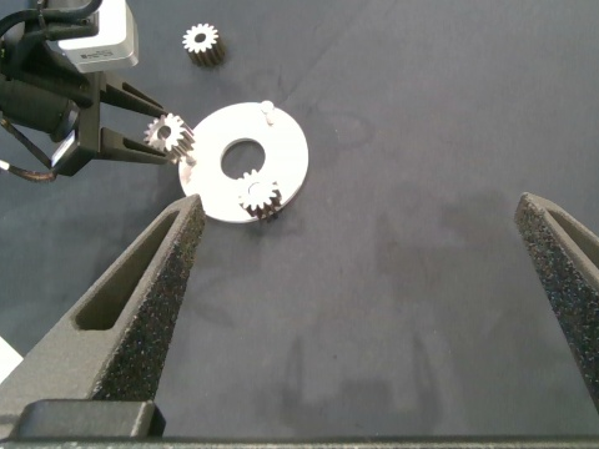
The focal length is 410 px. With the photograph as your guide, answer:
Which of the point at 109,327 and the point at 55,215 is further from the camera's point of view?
the point at 55,215

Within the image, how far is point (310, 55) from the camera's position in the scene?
469 millimetres

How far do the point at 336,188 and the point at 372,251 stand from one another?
7.4cm

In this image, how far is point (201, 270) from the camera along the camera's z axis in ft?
1.324

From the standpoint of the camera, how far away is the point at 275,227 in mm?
406

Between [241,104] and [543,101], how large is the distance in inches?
12.54

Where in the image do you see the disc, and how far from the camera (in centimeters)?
[286,156], 42.0 centimeters

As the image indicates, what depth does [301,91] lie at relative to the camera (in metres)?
0.455

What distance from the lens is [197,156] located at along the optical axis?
434mm

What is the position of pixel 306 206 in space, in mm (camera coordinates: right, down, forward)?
(7, -18, 407)

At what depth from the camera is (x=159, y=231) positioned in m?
0.105

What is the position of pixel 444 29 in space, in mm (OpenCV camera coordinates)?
(166, -224, 452)

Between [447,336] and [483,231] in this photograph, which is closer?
[447,336]

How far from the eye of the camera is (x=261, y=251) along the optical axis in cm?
40.0

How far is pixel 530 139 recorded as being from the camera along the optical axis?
1.289 ft

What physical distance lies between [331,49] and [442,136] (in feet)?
0.551

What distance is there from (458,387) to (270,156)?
280 millimetres

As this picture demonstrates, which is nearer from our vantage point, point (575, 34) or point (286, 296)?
point (286, 296)
